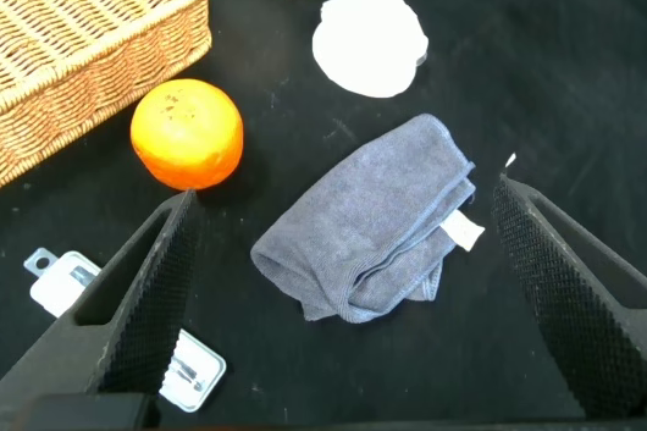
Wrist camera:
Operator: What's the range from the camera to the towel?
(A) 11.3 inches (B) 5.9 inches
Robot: A
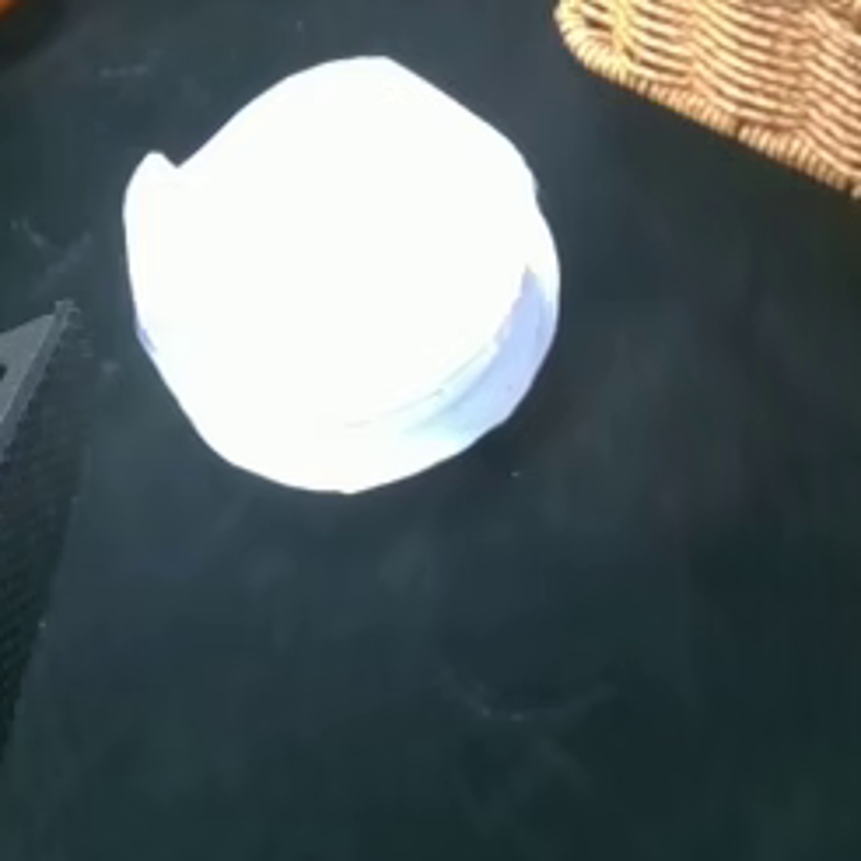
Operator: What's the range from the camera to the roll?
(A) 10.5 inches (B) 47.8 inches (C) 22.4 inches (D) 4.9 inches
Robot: A
